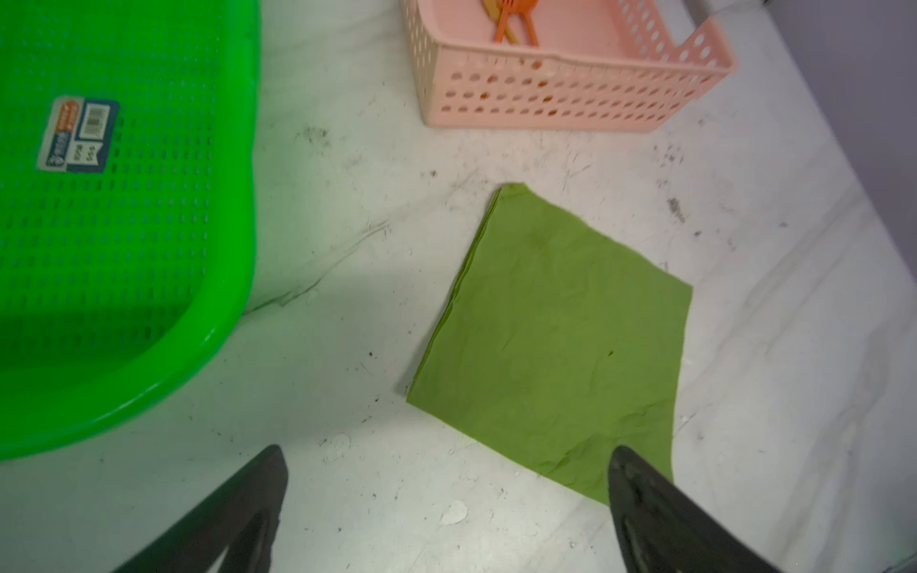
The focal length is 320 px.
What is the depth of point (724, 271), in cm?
32.9
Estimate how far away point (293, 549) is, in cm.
18.1
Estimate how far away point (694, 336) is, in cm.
29.5
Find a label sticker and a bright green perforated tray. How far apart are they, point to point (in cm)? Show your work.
Label sticker: pixel (81, 122), depth ≈ 21.5 cm
Bright green perforated tray: pixel (129, 245), depth ≈ 20.3 cm
Gap in the image plane ≈ 9.0 cm
Depth gap = 21.5 − 20.3 = 1.2 cm
Distance = √(gap in the image plane² + depth gap²) = √(9.0² + 1.2²) = 9.1 cm
